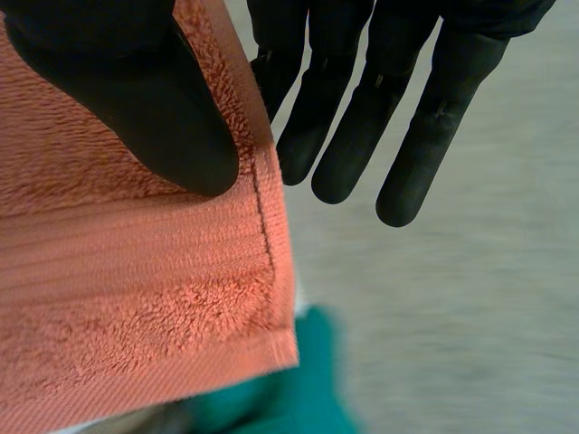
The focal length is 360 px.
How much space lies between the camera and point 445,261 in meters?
0.57

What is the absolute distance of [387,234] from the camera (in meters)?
0.59

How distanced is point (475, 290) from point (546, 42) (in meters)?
0.36

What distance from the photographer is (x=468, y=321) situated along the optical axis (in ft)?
1.86

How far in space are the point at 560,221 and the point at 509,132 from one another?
0.474 ft

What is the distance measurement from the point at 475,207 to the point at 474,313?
6.69 inches

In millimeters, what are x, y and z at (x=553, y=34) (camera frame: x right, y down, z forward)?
(348, -234, 461)

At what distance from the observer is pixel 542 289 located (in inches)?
20.42

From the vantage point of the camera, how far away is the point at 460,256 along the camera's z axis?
55.6 centimetres

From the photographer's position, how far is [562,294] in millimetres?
510

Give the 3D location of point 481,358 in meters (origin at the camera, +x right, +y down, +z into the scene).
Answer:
(0.313, 0.232, 0.567)

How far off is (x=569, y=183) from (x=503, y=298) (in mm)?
189

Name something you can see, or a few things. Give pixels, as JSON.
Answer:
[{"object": "green cloth", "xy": [280, 398]}, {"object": "towel", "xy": [118, 306]}]

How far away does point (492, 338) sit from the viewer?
0.56 metres

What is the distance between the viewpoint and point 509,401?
1.836 ft
